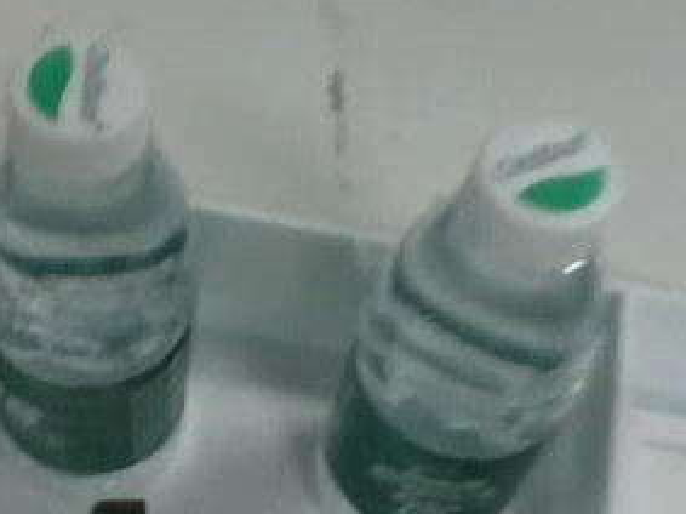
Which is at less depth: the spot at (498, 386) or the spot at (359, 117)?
the spot at (498, 386)
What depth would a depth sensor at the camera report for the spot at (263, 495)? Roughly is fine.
about 45 centimetres
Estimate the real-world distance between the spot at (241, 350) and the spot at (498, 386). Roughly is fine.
about 14 centimetres
